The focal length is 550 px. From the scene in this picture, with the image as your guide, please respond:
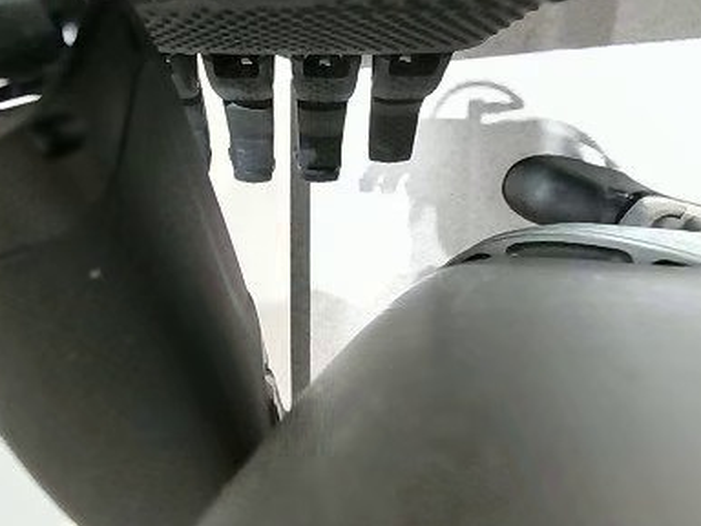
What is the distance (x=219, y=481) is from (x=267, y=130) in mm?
113

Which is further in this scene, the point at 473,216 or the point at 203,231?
the point at 473,216

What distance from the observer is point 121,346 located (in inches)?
2.27

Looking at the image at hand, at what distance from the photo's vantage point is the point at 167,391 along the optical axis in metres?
0.063

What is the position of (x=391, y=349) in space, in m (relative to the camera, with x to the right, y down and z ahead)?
(0.007, 0.015, 0.100)

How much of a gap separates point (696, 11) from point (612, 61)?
0.081 meters

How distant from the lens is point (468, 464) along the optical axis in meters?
0.076

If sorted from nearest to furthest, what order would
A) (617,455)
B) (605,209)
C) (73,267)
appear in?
(73,267)
(617,455)
(605,209)

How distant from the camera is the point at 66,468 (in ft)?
0.211

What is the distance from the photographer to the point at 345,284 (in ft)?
2.262

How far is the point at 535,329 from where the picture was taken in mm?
101

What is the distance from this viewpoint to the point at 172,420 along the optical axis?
0.065 metres

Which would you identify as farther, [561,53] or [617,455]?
[561,53]

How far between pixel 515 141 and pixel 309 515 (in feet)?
1.975

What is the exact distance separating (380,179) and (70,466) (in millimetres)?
619

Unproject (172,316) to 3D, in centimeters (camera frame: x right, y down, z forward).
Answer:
(-2.0, 0.6, 6.1)

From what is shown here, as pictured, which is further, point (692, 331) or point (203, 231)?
point (692, 331)

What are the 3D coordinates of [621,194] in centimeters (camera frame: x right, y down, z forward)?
(25.2, -6.5, 56.3)

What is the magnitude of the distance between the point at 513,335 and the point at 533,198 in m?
0.523

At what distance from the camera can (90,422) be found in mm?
61

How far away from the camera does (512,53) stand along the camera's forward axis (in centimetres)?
61.7

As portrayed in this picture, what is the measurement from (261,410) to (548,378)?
0.045 m

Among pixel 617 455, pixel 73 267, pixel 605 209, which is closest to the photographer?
pixel 73 267
